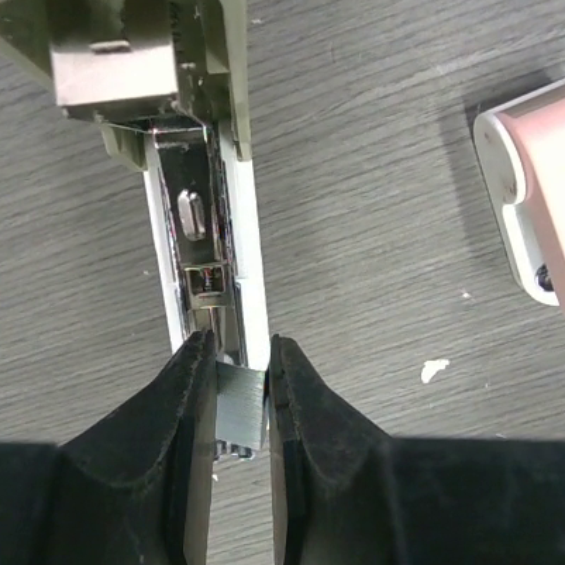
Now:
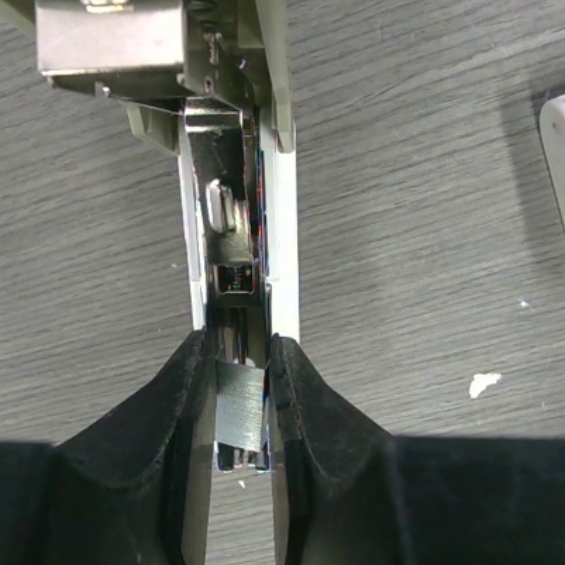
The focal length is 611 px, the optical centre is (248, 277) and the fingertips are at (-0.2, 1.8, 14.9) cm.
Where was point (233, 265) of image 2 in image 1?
[203, 268]
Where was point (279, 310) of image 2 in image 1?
[249, 308]
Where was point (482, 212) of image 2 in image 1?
[426, 213]
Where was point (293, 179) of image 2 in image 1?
[252, 186]
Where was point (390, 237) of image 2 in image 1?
[346, 239]
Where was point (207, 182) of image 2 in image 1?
[178, 193]
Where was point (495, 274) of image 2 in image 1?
[439, 269]
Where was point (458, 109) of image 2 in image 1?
[402, 121]
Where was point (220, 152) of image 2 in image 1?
[188, 165]
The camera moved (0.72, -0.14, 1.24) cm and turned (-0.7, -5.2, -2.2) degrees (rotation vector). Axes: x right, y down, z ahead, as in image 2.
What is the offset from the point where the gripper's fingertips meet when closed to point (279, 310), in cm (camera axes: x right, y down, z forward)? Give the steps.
In image 1: (249, 308)
Lens distortion: small
With the camera's turn undone = (249, 308) rotated by (0.7, 5.2, 2.2) degrees = (304, 302)
Disparity in x = 304 - 279 = 25 px
Pixels from centre = 304 - 248 = 56 px
Depth = (focal length * move right - pixels from centre * move ahead) / disparity = (611 * 0.72 - 56 * 1.24) / 25 = (439.92 - 69.44) / 25 = 370.48 / 25 = 14.8 cm
Right of the camera = (x - centre x) * depth / focal length = (279 - 248) * 14.8 / 611 = 0.8 cm
Down from the camera = (y - centre y) * depth / focal length = (310 - 277) * 14.8 / 611 = 0.8 cm
Offset = (right, down, depth) - fingertips = (0.8, 0.8, 14.8) - (-0.2, 1.8, 14.9) = (1.0, -1.0, -0.1) cm
Between the fingers? maybe
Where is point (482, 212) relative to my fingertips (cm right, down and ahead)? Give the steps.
In image 1: (426, 213)
Lens distortion: small
With the camera's turn undone = (426, 213) rotated by (0.7, 5.2, 2.2) degrees = (491, 211)
Disparity in x = 491 - 482 = 9 px, too small to triangulate
Estimated depth ≈ 16.2 cm
Right of the camera = (x - centre x) * depth / focal length = (482 - 248) * 16.2 / 611 = 6.2 cm
Down from the camera = (y - centre y) * depth / focal length = (212 - 277) * 16.2 / 611 = -1.7 cm
Offset = (right, down, depth) - fingertips = (6.2, -1.7, 16.2) - (-0.2, 1.8, 14.9) = (6.4, -3.5, 1.3) cm
Between the fingers? no
